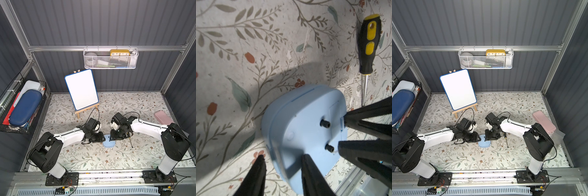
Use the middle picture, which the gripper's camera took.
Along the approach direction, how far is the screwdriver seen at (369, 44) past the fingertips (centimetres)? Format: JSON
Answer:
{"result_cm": 11.7}
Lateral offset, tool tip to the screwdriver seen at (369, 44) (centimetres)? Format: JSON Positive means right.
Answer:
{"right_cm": 13.0}
